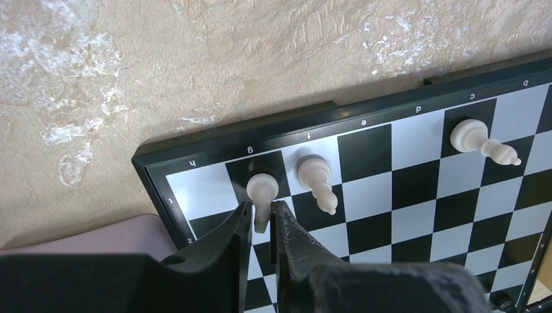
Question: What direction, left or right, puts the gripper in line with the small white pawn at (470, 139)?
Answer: Right.

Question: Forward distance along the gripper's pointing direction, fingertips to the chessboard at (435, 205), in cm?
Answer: Around 2.3 centimeters.

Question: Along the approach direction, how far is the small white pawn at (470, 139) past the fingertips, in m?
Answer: Around 0.031 meters.

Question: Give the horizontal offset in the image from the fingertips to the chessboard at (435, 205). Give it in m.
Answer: Right 0.114 meters.

